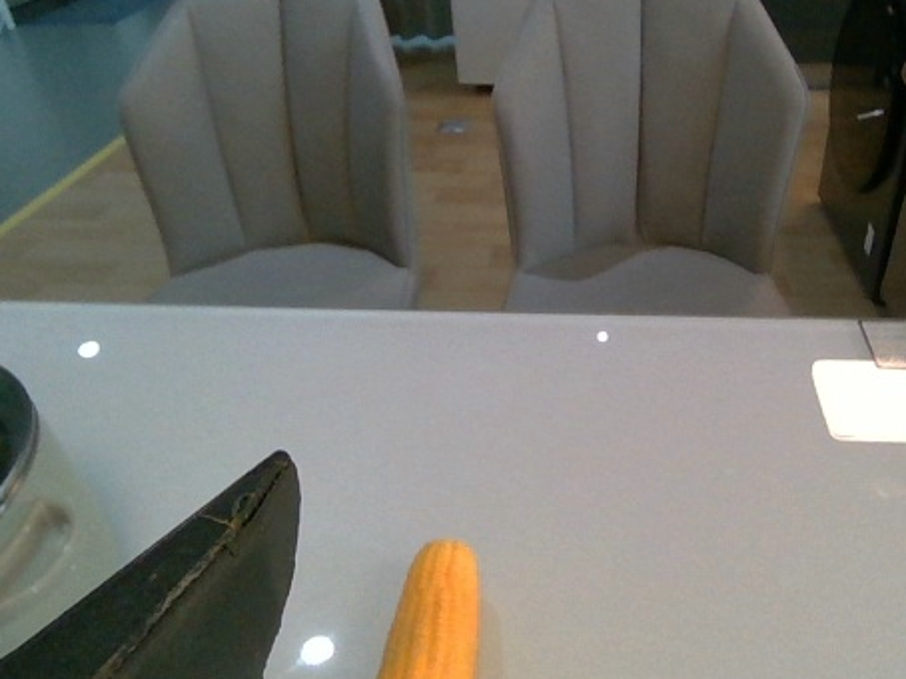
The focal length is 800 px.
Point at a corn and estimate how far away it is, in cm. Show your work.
Pixel: (424, 660)
Edges: (384, 656), (477, 666)
Size in pixels = sqrt((477 - 384)^2 + (666 - 656)^2) = 94 px
Actual size ≈ 4.7 cm
Depth = focal length * actual size / size in pixels = 800 * 4.7 / 94 = 40.0 cm
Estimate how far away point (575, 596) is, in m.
0.48
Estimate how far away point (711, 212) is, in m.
1.28
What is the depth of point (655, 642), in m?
0.46
